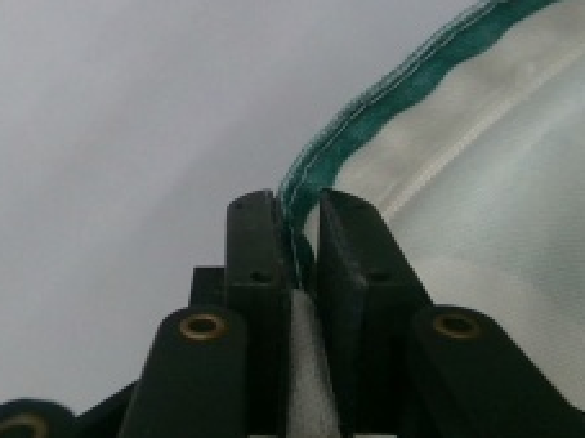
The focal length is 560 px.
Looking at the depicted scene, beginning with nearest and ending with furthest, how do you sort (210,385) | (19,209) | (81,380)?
(210,385) < (81,380) < (19,209)

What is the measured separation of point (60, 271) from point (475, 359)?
16.5cm

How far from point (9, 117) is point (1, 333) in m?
0.088

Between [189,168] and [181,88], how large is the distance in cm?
3.4

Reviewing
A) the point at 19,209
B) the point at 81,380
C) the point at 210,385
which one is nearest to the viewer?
the point at 210,385

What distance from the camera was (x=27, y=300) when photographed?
193 mm

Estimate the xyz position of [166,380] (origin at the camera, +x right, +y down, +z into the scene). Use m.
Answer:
(-0.014, 0.018, 0.063)

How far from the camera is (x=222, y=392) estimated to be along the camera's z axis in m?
0.061

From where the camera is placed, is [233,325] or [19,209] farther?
[19,209]

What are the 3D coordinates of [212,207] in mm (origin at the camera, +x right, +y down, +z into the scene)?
(-28, -4, 195)

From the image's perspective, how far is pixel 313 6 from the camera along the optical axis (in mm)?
214

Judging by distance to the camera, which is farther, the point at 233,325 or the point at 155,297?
the point at 155,297

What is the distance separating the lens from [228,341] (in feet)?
0.230

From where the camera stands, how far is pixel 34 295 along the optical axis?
0.193 metres

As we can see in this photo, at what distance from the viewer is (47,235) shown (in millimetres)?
200

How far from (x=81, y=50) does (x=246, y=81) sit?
7.4 cm

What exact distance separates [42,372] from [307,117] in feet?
0.420

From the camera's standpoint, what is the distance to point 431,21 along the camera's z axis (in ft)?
0.676

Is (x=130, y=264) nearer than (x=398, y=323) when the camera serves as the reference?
No

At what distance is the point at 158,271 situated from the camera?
19.0cm

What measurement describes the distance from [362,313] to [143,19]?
0.616 ft

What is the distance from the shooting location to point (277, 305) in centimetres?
8.0

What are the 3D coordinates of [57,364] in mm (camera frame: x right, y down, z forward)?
(-80, 50, 185)
